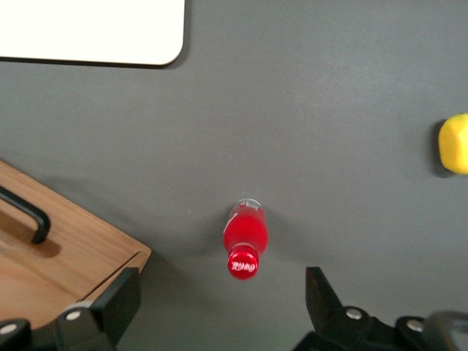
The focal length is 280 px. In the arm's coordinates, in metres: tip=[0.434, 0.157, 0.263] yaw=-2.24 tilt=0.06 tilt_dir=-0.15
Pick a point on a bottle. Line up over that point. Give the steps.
Bottle: pixel (246, 232)
Spot straight below the gripper: (237, 196)
Offset right in the picture: about 0.013 m
Offset up in the picture: about -0.015 m
Picture right, in the arm's axes = (cos(yaw), sin(yaw)) = (cos(-2.24), sin(-2.24)) = (-0.620, -0.784)
Picture up, in the arm's axes = (-sin(yaw), cos(yaw)) = (0.784, -0.620)
Move = offset right * picture right + offset up * picture up = 0.013 * (-0.620, -0.784) + (-0.015) * (0.784, -0.620) = (-0.020, -0.001) m
Target = tip + move = (0.434, 0.157) + (-0.020, -0.001) = (0.414, 0.156) m
Distance to move = sqrt((-0.020)^2 + (-0.001)^2) = 0.02002 m
Lined up to begin with (within 0.02 m)? 0.02002 >= 0.02, so no
